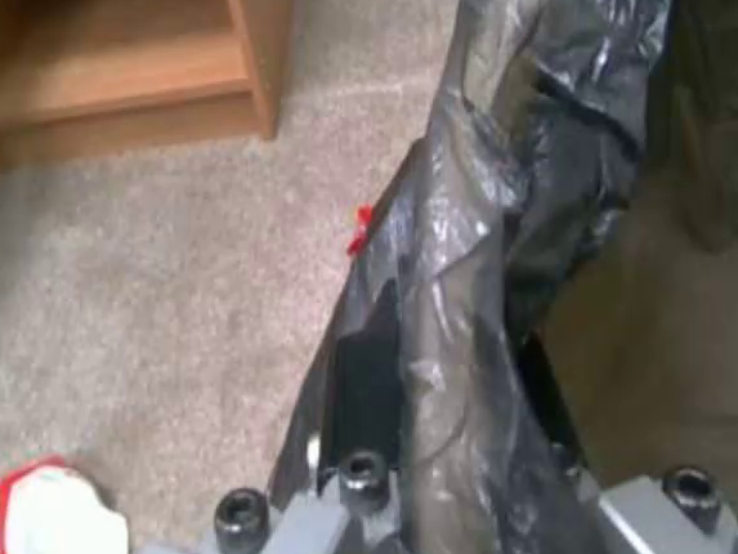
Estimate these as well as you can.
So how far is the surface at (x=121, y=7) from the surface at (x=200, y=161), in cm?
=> They're about 25.9 centimetres apart.
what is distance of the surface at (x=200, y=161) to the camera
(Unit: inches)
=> Depth: 28.9 inches.
